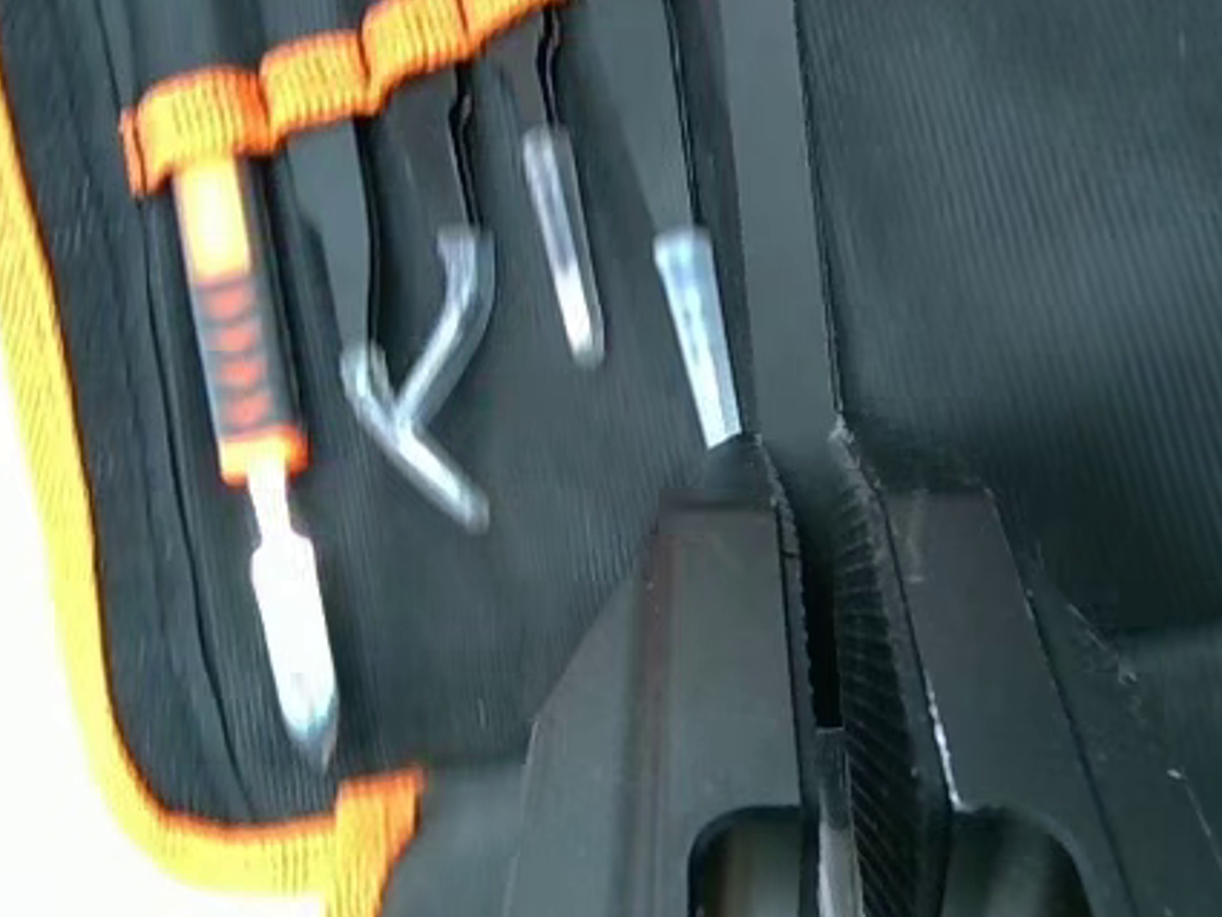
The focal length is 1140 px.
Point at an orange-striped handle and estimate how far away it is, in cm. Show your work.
Location: (222, 222)
Endpoints: (211, 163), (264, 460)
Apparent size = √((264 - 211)² + (460 - 163)²) = 302 px
True size ≈ 3.6 cm
Depth = focal length · true size / apparent size = 1140 · 3.6 / 302 = 13.6 cm
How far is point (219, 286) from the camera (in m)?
0.132
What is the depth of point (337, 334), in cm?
13.2
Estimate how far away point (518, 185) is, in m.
0.125
